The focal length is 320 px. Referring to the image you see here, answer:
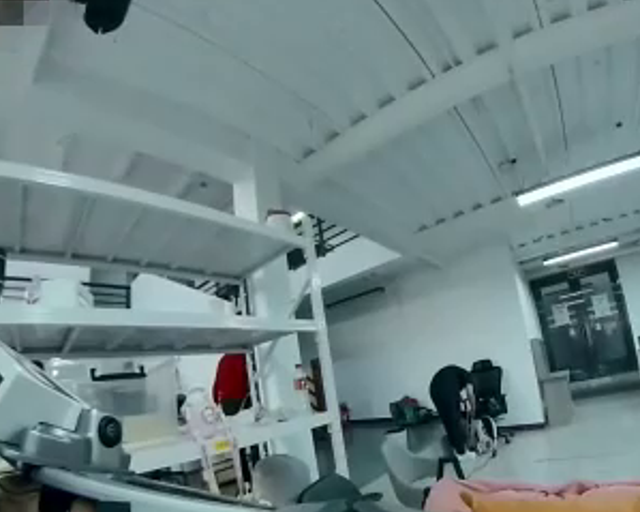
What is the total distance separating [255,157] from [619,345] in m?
5.862

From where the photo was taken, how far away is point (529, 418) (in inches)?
137.23

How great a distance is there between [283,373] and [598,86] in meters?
2.964

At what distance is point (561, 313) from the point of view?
4.542 m

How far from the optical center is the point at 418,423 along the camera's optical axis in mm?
4184

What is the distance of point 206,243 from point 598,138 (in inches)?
130.47

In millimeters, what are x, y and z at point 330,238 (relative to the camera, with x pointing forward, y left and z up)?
(5123, -163, 271)

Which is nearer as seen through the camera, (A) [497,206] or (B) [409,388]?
(A) [497,206]

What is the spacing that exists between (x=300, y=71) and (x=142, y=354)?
69.47 inches

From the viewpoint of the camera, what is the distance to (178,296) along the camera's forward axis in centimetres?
444.4

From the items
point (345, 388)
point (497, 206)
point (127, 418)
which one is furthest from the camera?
point (345, 388)

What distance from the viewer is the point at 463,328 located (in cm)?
438.0

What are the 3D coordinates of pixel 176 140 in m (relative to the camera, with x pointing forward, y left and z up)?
(1.893, 0.843, 0.706)

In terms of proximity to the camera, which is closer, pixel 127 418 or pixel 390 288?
pixel 127 418

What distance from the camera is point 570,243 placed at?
4322 mm

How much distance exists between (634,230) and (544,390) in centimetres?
288.2

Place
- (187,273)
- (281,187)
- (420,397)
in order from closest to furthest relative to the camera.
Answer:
1. (187,273)
2. (281,187)
3. (420,397)

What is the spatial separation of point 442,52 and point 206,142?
4.938ft

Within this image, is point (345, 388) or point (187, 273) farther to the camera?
point (345, 388)

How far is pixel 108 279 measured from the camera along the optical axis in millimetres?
6253

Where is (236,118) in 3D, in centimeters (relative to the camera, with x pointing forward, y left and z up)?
(217.6, 55.7, 92.7)

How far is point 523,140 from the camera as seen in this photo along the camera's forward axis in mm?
2519

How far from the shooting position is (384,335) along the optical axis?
5031mm
